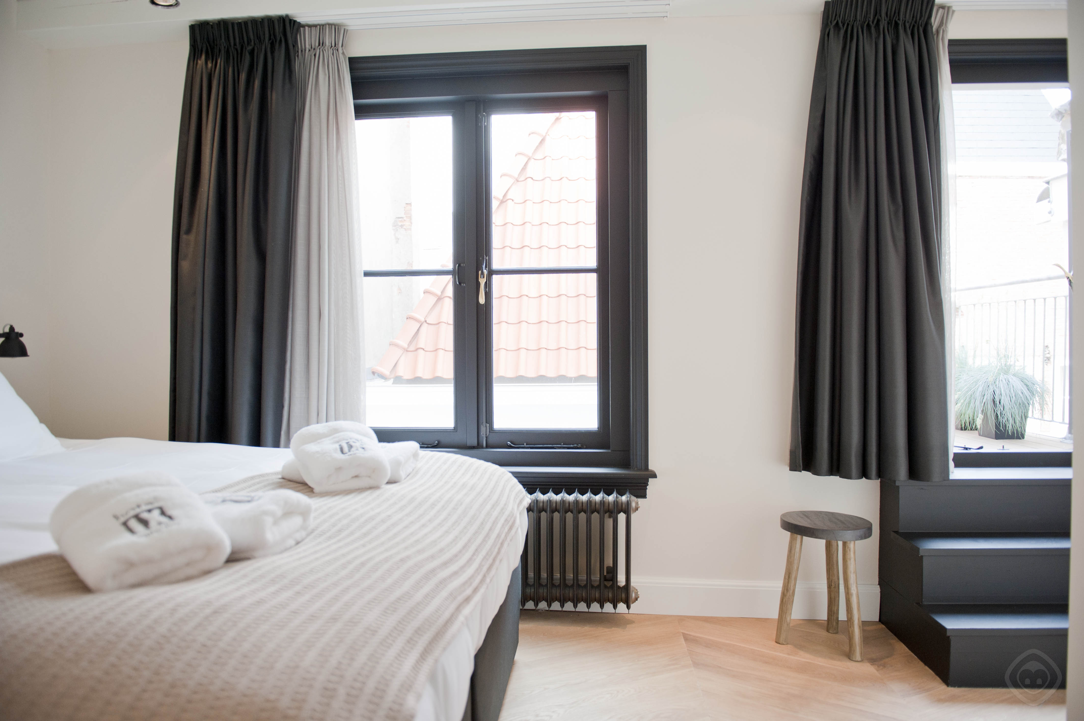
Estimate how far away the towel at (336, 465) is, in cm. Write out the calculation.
Endpoints: (297, 465), (385, 456)
True size ≈ 23.1 cm
Size in pixels = √((385 - 297)² + (465 - 456)²) = 88 px
Focal length ≈ 720 px
Distance from the camera = focal length · true size / size in pixels = 720 · 23.1 / 88 = 189.0 cm
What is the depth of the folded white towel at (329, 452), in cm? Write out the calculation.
Endpoints: (282, 472), (388, 461)
True size ≈ 28.9 cm
Size in pixels = √((388 - 282)² + (472 - 461)²) = 107 px
Distance from the camera = focal length · true size / size in pixels = 720 · 28.9 / 107 = 194.5 cm
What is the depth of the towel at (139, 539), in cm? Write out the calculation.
Endpoints: (59, 549), (218, 523)
True size ≈ 26.2 cm
Size in pixels = √((218 - 59)² + (549 - 523)²) = 161 px
Distance from the camera = focal length · true size / size in pixels = 720 · 26.2 / 161 = 117.2 cm
